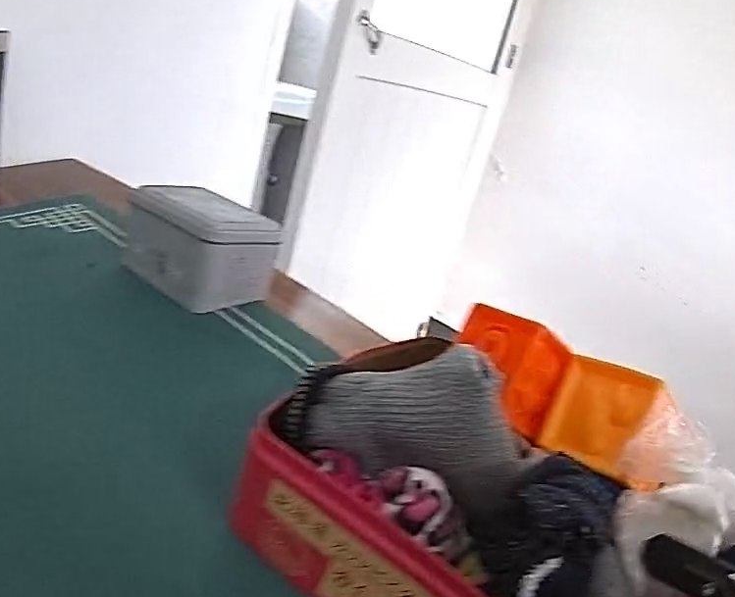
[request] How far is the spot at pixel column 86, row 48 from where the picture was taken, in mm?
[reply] 714 mm.
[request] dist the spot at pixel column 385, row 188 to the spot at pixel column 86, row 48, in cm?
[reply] 70 cm.
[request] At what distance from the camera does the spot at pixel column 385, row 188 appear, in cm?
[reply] 128 cm.
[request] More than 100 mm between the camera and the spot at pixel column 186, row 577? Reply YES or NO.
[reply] YES.
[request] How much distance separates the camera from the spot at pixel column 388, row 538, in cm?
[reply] 22 cm.
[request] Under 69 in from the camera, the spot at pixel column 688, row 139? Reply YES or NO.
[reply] YES.
